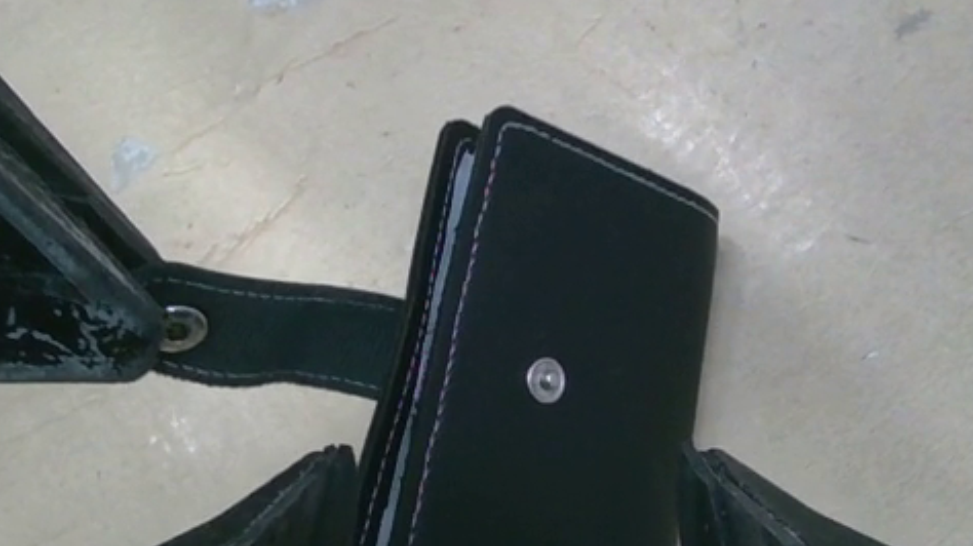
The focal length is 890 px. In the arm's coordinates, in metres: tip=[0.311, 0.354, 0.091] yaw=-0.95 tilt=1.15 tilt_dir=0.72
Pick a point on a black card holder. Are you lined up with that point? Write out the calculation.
Black card holder: pixel (557, 386)
Going straight down, the gripper lands at: (553, 516)
Gap right in the image ≈ 0.002 m
Gap up in the image ≈ 0.025 m
Image right, in the arm's axes = (cos(yaw), sin(yaw)) = (cos(-0.95), sin(-0.95)) = (0.582, -0.813)
Image up, in the arm's axes = (-sin(yaw), cos(yaw)) = (0.813, 0.582)
Move = gap right · image right + gap up · image up = 0.002 · (0.582, -0.813) + 0.025 · (0.813, 0.582) = (0.021, 0.013) m
Goal = tip + move = (0.311, 0.354) + (0.021, 0.013) = (0.332, 0.367) m
Distance to move = √(0.021² + 0.013²) = 0.025 m
Lined up (within 0.02 m)? 0.025 ≥ 0.02, so no
